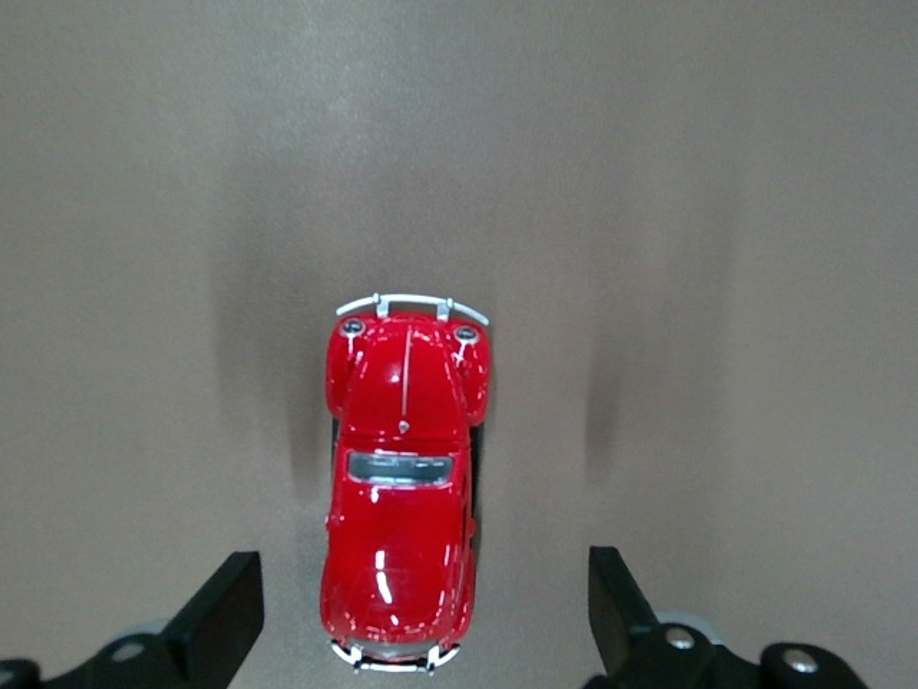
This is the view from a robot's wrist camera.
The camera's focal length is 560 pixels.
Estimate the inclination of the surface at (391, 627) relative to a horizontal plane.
6°
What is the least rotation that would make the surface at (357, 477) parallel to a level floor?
16°
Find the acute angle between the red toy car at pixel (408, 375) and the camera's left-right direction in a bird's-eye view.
89°
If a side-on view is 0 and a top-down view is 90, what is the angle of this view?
82°
